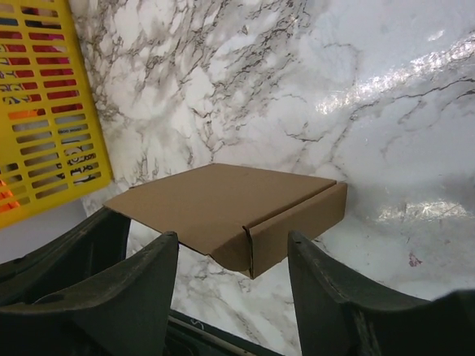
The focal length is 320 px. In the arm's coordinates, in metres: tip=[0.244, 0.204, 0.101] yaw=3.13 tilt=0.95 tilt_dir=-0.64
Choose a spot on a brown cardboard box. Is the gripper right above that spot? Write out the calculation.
Brown cardboard box: at (233, 213)
Going straight down, the gripper lands at: (232, 238)
Offset right in the image ≈ -0.019 m
Offset up in the image ≈ 0.002 m
Image right, in the arm's axes = (cos(yaw), sin(yaw)) = (cos(3.13), sin(3.13)) = (-1.000, 0.012)
Image up, in the arm's axes = (-sin(yaw), cos(yaw)) = (-0.012, -1.000)
Move = offset right · image right + offset up · image up = -0.019 · (-1.000, 0.012) + 0.002 · (-0.012, -1.000) = (0.019, -0.002) m
Goal = tip + move = (0.244, 0.204) + (0.019, -0.002) = (0.263, 0.202) m
Distance to move = √(0.019² + (-0.002)²) = 0.019 m
Lined up (within 0.02 m)? 0.019 < 0.02, so yes
